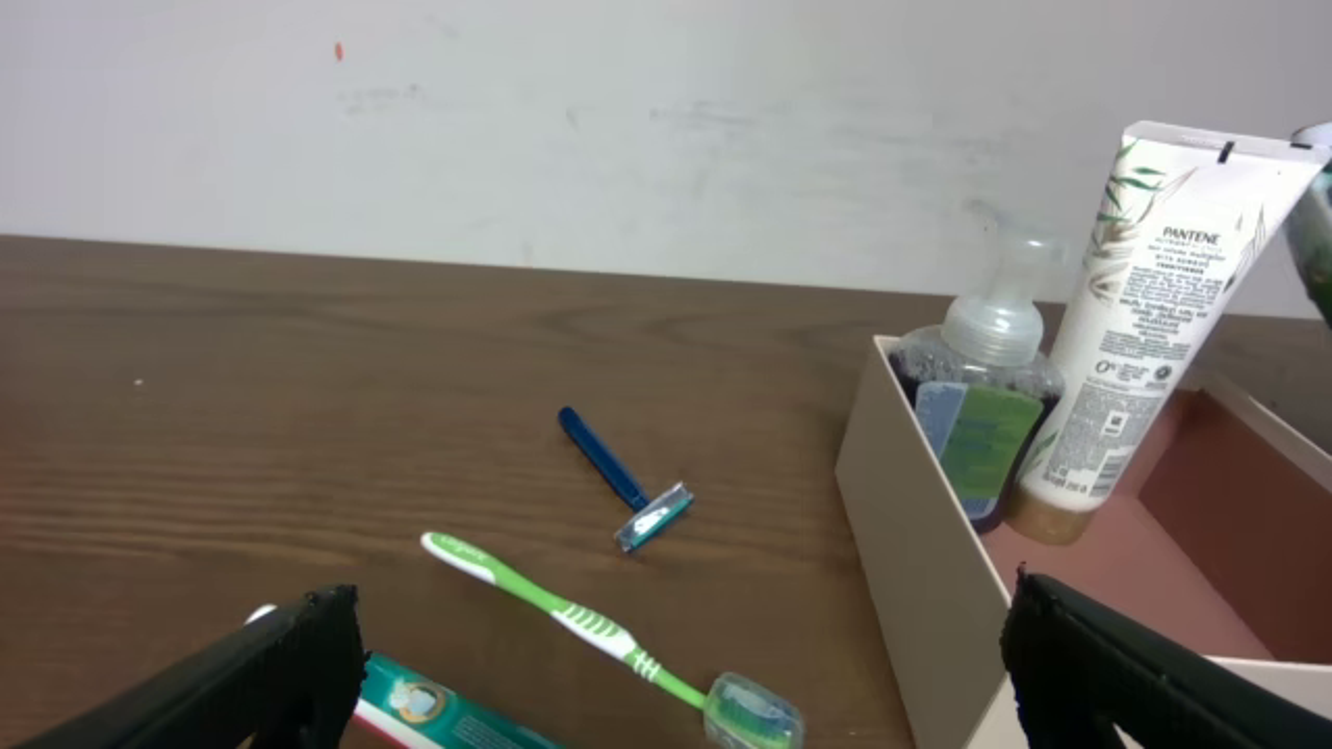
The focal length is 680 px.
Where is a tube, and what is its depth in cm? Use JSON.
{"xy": [1204, 188], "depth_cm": 27.7}
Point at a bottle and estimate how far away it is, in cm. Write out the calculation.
Location: (983, 385)
Endpoints: (909, 335), (1053, 406)
Span in the image = √((1053 − 909)² + (406 − 335)²) = 161 px
Physical span ≈ 7.2 cm
Distance from the camera = focal length × physical span ÷ span in the image = 680 × 7.2 ÷ 161 = 30.4 cm
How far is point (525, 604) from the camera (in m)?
0.30
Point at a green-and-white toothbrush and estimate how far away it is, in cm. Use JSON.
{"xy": [752, 718], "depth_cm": 24.0}
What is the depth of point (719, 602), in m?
0.31
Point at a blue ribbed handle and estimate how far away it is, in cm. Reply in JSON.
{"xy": [579, 433], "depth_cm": 39.0}
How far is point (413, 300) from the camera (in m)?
0.53
